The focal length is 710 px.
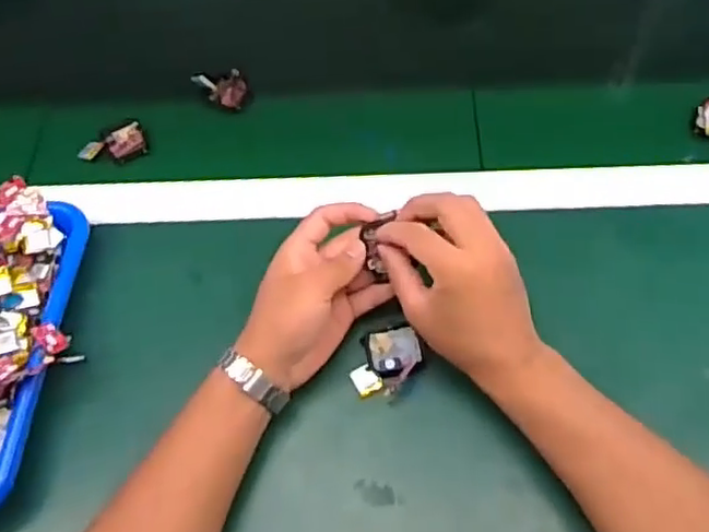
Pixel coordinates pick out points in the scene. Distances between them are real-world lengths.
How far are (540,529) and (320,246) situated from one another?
24.1 cm

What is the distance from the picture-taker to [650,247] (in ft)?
1.88

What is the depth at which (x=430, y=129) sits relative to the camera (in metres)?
0.64

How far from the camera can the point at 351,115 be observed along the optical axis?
650 mm

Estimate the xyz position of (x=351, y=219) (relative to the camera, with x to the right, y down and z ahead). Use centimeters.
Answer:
(-0.2, -3.4, 51.1)

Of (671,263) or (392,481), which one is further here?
(671,263)

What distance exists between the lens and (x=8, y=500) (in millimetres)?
493

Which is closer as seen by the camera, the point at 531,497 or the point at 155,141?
the point at 531,497

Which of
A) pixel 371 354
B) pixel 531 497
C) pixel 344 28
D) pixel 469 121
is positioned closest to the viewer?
pixel 531 497

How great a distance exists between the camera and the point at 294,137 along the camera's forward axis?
0.65m

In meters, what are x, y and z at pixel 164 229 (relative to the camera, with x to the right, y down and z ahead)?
(-0.160, -0.031, 0.602)

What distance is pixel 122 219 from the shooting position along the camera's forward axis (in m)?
0.59

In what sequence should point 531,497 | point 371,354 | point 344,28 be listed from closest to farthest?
point 531,497, point 371,354, point 344,28

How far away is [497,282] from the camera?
0.44 meters

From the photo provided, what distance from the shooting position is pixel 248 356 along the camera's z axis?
475 millimetres

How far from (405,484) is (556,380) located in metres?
0.13

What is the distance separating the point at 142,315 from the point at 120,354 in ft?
0.11

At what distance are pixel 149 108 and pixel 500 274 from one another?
386 millimetres

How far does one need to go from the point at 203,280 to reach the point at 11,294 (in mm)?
145

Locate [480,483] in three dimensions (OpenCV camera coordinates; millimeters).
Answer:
(86, 147, 486)

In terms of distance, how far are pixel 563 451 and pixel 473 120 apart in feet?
1.05

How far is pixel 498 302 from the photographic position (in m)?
0.44
